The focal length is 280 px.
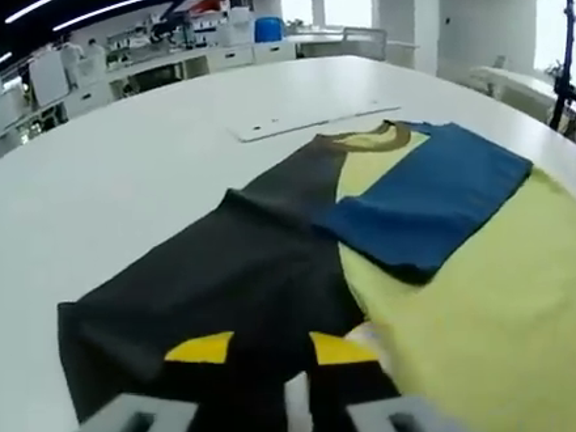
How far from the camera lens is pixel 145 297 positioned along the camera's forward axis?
0.154m

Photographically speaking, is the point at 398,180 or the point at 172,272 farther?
the point at 398,180

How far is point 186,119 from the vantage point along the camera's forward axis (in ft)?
1.424

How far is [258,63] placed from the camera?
83.65 inches

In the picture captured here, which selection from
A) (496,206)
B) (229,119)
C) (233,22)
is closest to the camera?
(496,206)

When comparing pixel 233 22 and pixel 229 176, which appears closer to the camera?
pixel 229 176

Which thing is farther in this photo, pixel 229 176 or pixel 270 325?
pixel 229 176

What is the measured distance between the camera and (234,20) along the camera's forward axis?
1942 millimetres

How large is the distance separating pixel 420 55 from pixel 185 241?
177.16 inches

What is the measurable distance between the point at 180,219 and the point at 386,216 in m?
0.168

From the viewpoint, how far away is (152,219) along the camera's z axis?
8.80 inches

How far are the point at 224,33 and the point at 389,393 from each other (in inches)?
104.47

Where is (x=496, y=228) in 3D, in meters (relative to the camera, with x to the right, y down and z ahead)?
(0.185, 0.010, 0.193)

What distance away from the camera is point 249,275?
168 mm

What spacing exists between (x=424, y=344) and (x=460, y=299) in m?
0.044

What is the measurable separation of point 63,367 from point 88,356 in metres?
0.022

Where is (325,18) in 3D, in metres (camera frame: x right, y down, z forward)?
(0.924, -4.427, 5.039)

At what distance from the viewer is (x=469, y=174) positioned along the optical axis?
0.250 meters

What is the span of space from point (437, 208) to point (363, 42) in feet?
9.163

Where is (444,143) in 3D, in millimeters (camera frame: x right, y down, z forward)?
(205, -94, 310)

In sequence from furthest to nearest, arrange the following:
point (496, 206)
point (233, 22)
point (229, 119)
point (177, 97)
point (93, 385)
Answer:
point (233, 22) → point (177, 97) → point (229, 119) → point (496, 206) → point (93, 385)

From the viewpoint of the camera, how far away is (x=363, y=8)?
412.8 cm

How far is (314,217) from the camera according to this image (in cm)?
20.8
